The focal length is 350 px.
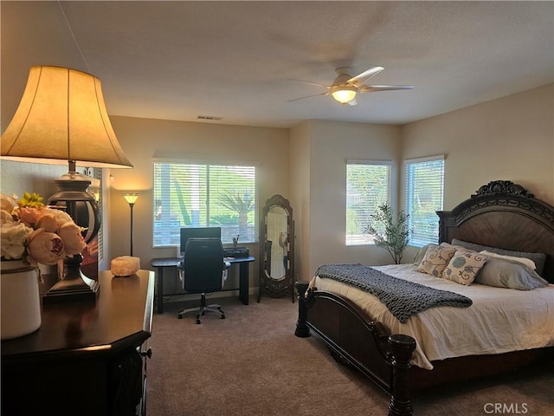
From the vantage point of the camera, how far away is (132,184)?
5105mm

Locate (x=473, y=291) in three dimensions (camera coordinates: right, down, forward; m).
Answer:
(1.77, 0.75, 3.12)

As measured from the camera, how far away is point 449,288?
130 inches

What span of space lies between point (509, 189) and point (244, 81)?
3.14 meters

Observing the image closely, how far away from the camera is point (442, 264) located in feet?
12.7

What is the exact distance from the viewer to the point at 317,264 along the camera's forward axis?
17.1 ft

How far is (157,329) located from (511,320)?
3.59 metres

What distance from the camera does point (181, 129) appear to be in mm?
5316

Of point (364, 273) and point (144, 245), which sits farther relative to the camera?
point (144, 245)

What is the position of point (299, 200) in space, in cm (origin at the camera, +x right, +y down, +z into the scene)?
(36, -12, 552)

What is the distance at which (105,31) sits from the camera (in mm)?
2449

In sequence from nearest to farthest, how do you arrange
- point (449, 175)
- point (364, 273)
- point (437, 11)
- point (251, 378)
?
point (437, 11) < point (251, 378) < point (364, 273) < point (449, 175)

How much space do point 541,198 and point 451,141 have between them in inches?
56.0

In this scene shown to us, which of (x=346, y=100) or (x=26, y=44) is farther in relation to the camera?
(x=346, y=100)

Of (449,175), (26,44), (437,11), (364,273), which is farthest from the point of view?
(449,175)

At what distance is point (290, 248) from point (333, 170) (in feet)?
4.49

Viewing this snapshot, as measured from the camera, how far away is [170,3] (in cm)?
211

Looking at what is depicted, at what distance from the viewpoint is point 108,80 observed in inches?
136

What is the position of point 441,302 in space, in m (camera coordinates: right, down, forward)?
(1.27, 0.72, 2.67)

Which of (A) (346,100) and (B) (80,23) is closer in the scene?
(B) (80,23)

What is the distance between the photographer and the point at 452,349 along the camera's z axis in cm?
260

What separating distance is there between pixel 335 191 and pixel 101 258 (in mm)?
3327

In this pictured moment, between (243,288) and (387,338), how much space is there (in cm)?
286
